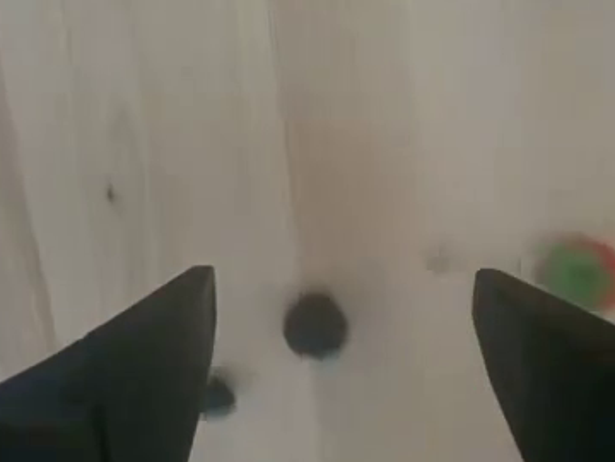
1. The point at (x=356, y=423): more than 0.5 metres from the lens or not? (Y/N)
N
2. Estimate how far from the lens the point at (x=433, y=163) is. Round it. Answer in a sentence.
The point at (x=433, y=163) is at a depth of 0.20 metres.
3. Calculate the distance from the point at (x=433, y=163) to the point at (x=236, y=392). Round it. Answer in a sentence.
Between the point at (x=433, y=163) and the point at (x=236, y=392), the distance is 0.11 metres.
